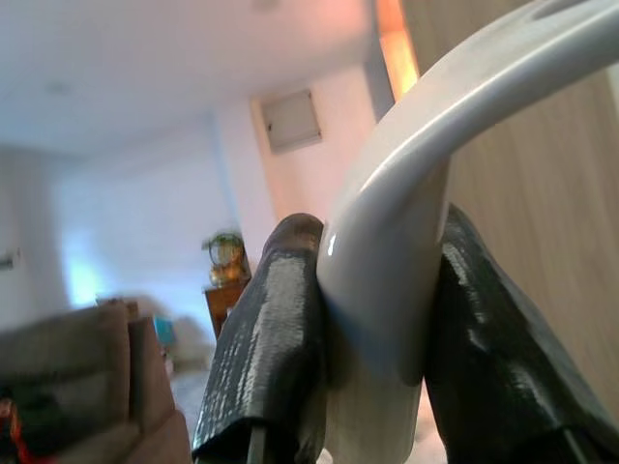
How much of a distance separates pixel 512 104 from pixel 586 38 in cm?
1.4

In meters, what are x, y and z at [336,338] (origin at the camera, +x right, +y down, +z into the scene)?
(0.005, 0.019, 0.067)

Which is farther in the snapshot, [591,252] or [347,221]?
[591,252]

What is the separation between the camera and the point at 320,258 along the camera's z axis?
65 millimetres

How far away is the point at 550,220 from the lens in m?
0.970

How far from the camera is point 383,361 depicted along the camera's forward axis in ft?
0.227

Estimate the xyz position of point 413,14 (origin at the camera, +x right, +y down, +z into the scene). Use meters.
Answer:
(0.303, -0.601, 1.111)

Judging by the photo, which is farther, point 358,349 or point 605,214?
point 605,214

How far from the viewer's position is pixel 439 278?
6.4cm

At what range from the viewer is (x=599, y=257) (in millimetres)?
948

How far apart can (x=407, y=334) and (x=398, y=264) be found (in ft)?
0.049

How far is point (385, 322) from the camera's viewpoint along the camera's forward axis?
2.53 inches

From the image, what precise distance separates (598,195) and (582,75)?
1.100m

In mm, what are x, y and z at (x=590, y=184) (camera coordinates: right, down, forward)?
(692, -102, 949)

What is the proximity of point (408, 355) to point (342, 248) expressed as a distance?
0.025 metres

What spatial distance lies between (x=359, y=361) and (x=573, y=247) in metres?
1.103

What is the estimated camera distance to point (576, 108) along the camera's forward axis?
3.126ft

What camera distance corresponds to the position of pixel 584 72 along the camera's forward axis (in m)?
0.068

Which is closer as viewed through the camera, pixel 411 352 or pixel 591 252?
pixel 411 352

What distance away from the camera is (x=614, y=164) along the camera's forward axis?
93.4 cm

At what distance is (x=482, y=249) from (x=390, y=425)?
0.139 feet
